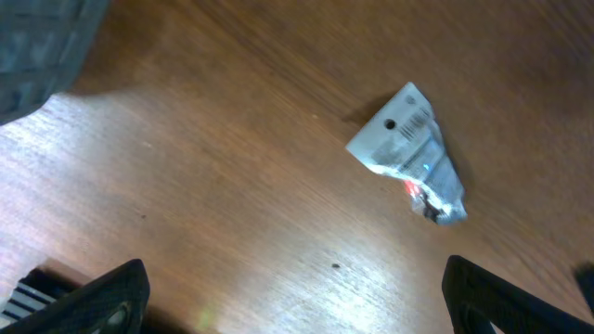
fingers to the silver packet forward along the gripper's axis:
0.157 m
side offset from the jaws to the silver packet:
Right: 0.093 m
